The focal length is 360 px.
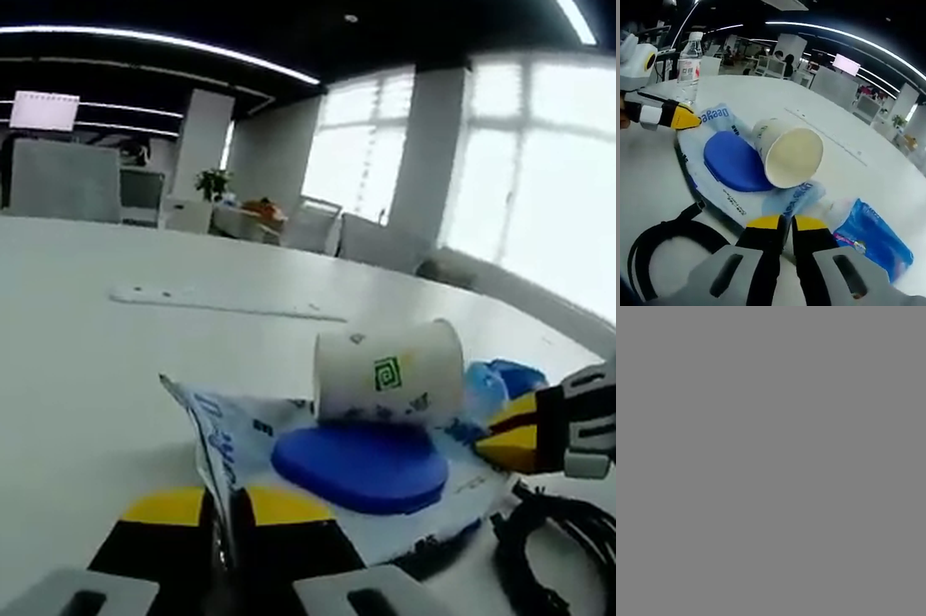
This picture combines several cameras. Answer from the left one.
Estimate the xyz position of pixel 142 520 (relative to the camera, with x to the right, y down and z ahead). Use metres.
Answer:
(-0.041, 0.056, 0.074)

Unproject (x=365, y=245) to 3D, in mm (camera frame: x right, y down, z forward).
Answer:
(306, -322, 1818)

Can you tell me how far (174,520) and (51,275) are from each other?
0.392 metres

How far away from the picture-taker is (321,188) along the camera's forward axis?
13.880ft

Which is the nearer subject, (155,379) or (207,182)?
(155,379)

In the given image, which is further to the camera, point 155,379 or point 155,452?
point 155,379

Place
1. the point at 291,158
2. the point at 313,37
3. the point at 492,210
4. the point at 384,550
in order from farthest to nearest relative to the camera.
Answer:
the point at 291,158 > the point at 313,37 > the point at 492,210 > the point at 384,550

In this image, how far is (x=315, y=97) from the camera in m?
4.391

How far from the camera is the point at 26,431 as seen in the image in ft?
0.423

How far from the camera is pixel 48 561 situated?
0.252 feet

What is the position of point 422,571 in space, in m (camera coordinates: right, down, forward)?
(0.060, 0.116, 0.125)

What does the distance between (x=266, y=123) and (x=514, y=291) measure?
16.219 feet

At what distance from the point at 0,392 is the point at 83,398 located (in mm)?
53

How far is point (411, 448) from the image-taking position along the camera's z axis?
18.4 cm

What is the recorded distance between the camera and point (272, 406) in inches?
7.10

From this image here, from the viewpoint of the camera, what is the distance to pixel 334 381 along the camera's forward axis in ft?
0.633

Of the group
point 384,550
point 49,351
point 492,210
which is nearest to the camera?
point 384,550

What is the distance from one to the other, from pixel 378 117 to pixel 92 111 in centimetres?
438.3

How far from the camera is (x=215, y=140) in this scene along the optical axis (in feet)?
17.267

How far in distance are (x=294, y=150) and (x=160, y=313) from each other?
490.3 cm

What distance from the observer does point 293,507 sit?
3.60 inches

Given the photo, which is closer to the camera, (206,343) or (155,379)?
(155,379)

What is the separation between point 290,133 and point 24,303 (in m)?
5.267
